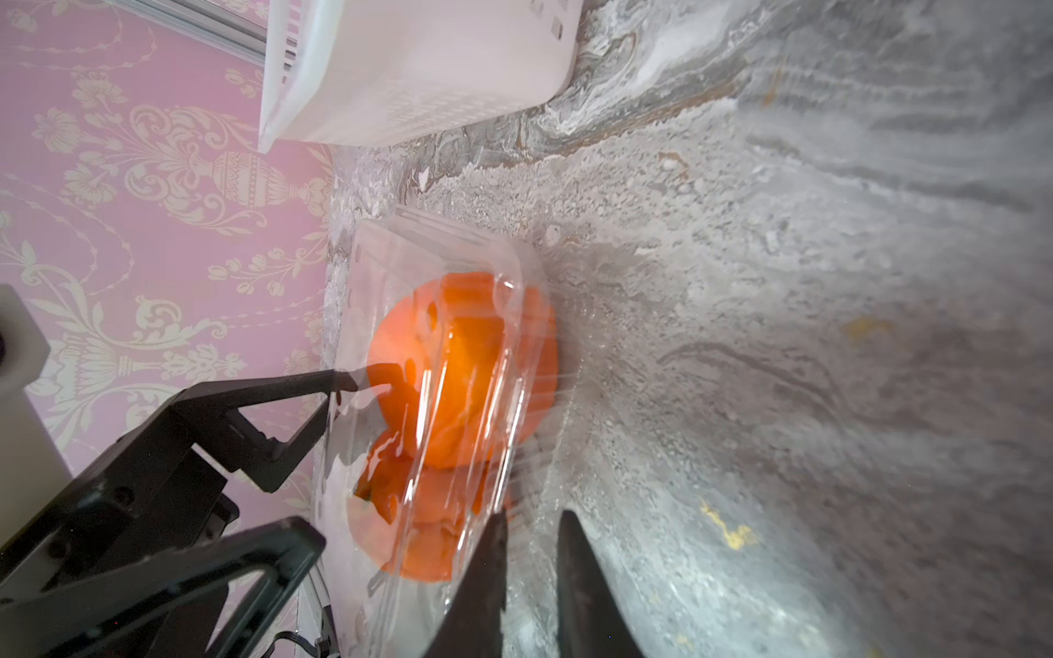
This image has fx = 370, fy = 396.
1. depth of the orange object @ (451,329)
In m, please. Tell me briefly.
0.129 metres.
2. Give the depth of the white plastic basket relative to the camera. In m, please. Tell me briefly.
About 0.118 metres.
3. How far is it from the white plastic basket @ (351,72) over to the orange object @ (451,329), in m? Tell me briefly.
Close to 0.083 metres.
